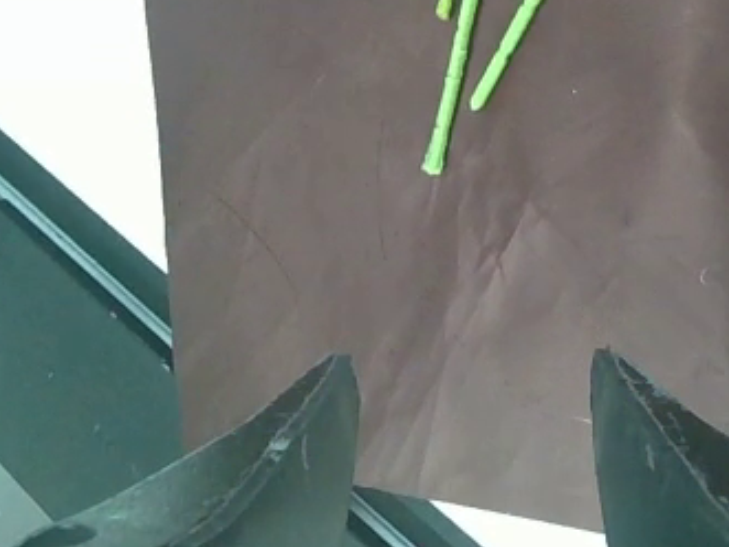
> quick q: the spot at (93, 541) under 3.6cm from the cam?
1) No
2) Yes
1)
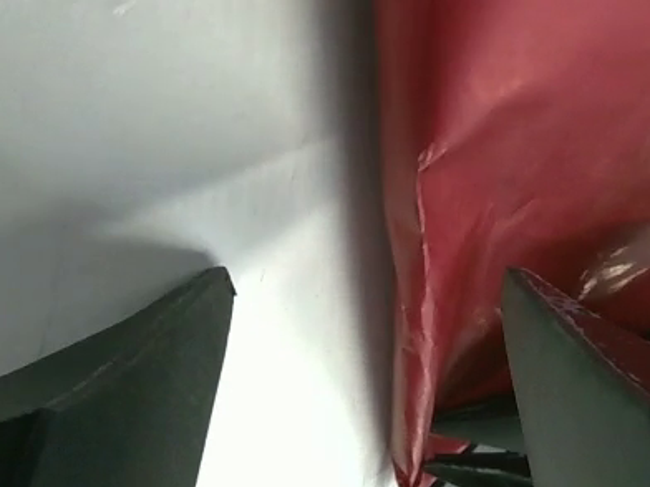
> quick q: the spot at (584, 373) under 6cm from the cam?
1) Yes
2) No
2)
